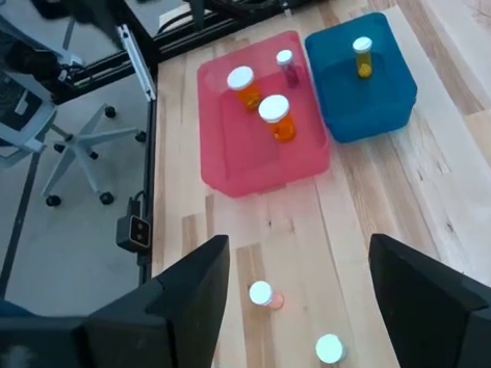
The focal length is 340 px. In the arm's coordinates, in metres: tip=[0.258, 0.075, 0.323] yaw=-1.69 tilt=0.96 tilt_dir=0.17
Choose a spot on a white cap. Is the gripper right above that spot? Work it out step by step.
White cap: at (275, 105)
Where the gripper would land: (381, 350)
Error right in the image: about -0.089 m
Error up in the image: about 0.324 m
Image right, in the arm's axes = (cos(yaw), sin(yaw)) = (cos(-1.69), sin(-1.69)) = (-0.119, -0.993)
Image up, in the arm's axes = (-sin(yaw), cos(yaw)) = (0.993, -0.119)
Move = error right * image right + error up * image up = -0.089 * (-0.119, -0.993) + 0.324 * (0.993, -0.119) = (0.332, 0.050) m
New position = tip + move = (0.258, 0.075) + (0.332, 0.050) = (0.590, 0.125) m
Length of the move = sqrt(0.332^2 + 0.050^2) = 0.336 m
Lined up (within 0.02 m)? 0.336 >= 0.02, so no
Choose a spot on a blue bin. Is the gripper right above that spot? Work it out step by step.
Blue bin: at (353, 120)
Where the gripper would land: (381, 350)
Error right in the image: about 0.015 m, ignoring height (the point only appears left of the landing spot because of the viewpoint)
Error up in the image: about 0.278 m
Image right, in the arm's axes = (cos(yaw), sin(yaw)) = (cos(-1.69), sin(-1.69)) = (-0.119, -0.993)
Image up, in the arm's axes = (-sin(yaw), cos(yaw)) = (0.993, -0.119)
Move = error right * image right + error up * image up = 0.015 * (-0.119, -0.993) + 0.278 * (0.993, -0.119) = (0.274, -0.048) m
New position = tip + move = (0.258, 0.075) + (0.274, -0.048) = (0.532, 0.027) m
Length of the move = sqrt(0.274^2 + (-0.048)^2) = 0.278 m
Lined up (within 0.02 m)? 0.278 >= 0.02, so no
